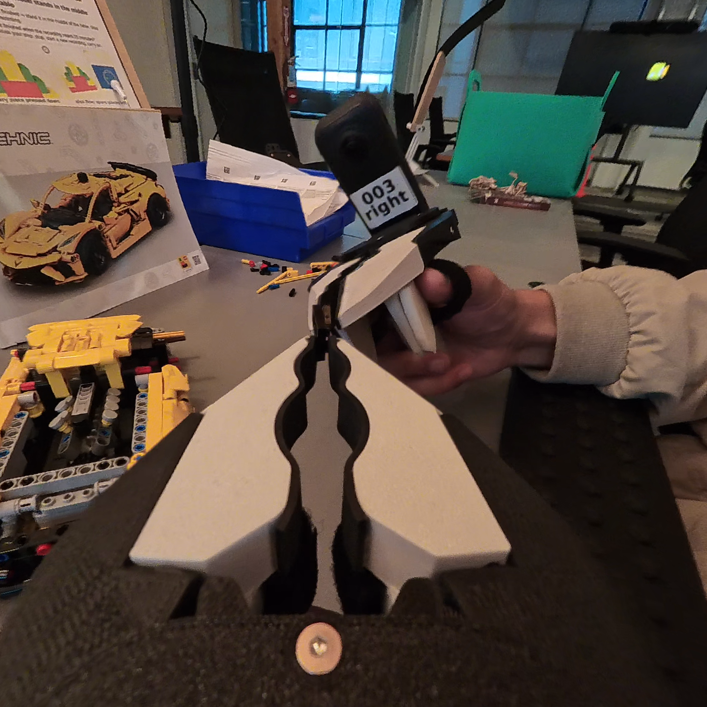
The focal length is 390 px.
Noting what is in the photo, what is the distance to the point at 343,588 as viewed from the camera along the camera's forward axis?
19.0 centimetres

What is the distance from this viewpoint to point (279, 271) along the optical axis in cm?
56.5

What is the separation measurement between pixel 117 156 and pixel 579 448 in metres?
0.524

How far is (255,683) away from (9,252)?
43.2cm

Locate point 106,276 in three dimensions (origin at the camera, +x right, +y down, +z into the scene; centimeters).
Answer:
(-27.5, -8.3, 41.7)

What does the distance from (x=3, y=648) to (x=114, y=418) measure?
7.65 inches

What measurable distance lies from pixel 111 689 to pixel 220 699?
1.3 cm

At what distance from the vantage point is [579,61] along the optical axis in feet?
17.181

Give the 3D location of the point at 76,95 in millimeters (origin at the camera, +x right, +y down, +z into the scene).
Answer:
(-308, -283, 428)

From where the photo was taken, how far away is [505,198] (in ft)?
3.713

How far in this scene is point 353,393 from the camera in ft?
0.337

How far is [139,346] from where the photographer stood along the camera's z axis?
28.5 cm

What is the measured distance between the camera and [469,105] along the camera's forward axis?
1.310 meters

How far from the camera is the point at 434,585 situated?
0.059m

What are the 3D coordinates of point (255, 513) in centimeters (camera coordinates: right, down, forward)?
(-1.8, 3.0, 6.8)

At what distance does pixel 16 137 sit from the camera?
0.335m
